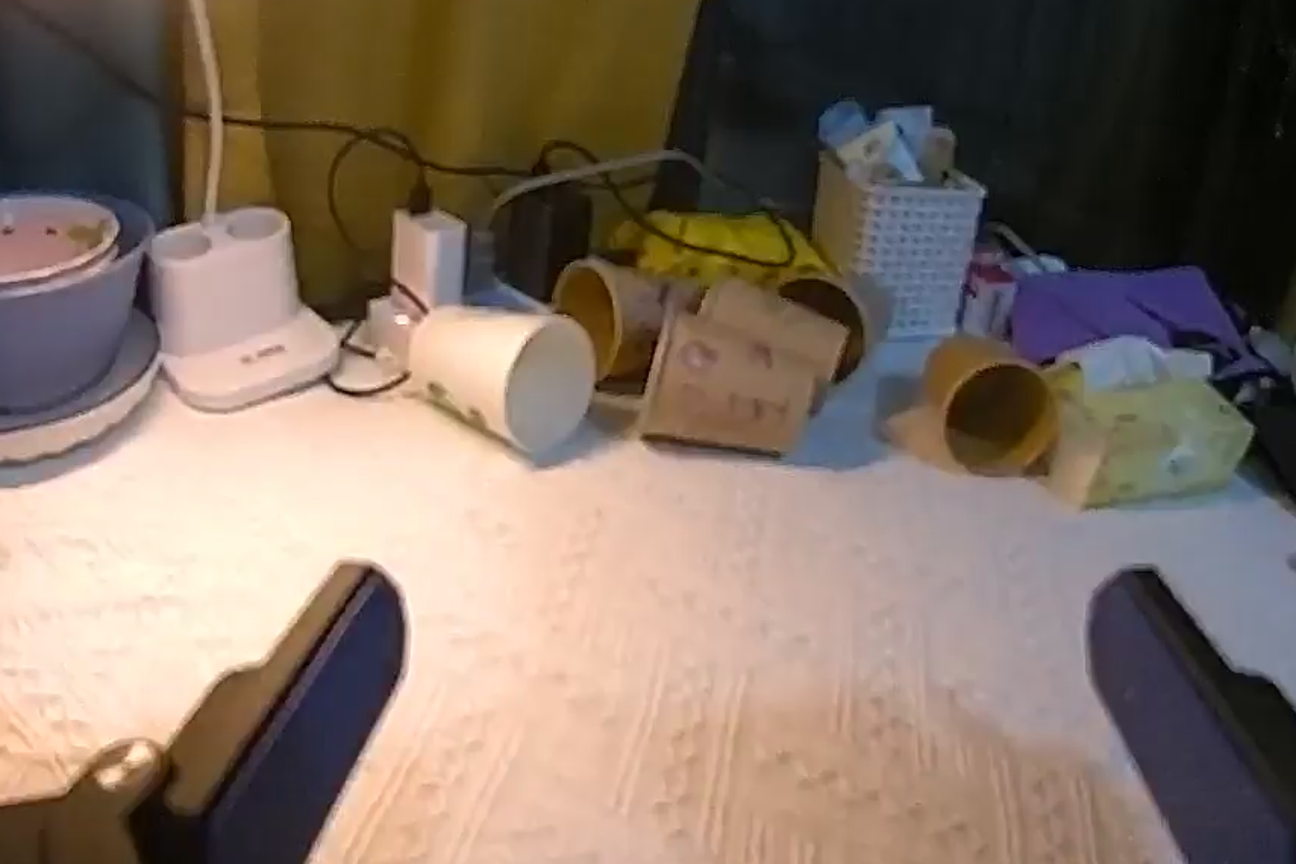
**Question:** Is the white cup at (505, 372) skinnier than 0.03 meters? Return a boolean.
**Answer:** False

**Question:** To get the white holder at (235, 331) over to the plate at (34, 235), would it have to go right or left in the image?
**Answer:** Left.

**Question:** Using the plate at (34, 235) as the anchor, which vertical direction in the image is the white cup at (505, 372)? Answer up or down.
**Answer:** Down.

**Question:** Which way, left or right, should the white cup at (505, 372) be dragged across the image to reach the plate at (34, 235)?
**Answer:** Left.

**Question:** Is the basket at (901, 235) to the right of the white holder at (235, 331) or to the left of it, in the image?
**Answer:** Right.

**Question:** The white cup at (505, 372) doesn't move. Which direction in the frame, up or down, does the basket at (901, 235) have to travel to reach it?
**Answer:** Down.

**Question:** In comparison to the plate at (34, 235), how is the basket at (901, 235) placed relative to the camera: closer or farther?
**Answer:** Farther.

